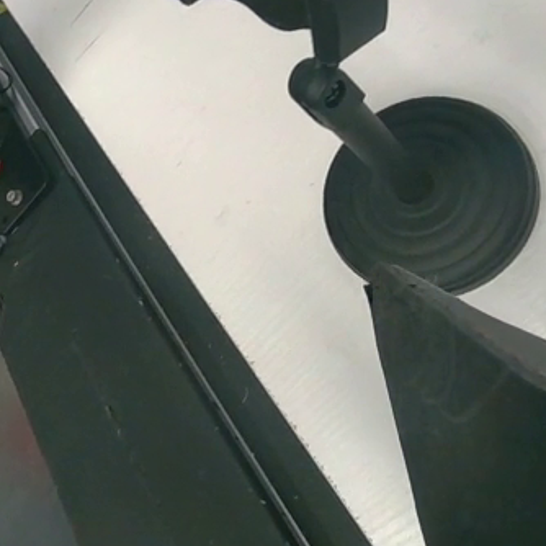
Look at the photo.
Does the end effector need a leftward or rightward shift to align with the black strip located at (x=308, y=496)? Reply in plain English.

Compared with the jaws, the black strip located at (x=308, y=496) is off to the right.

